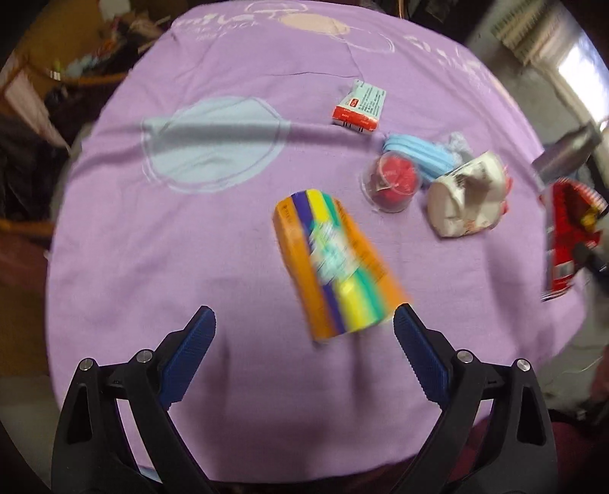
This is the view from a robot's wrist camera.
From the lens, the point at (410, 58) is about 13.0in away.
Looking through the camera, the point at (147, 101) is about 8.6in away.
The camera sees the point at (281, 309) at a depth of 6.9in.
The point at (442, 214) is more remote from the camera than the point at (188, 352) by 4.6in.
Measured from the camera, the point at (104, 213) is 6.8in away.
From the point at (392, 215) to the point at (410, 58) it is 15.6in.
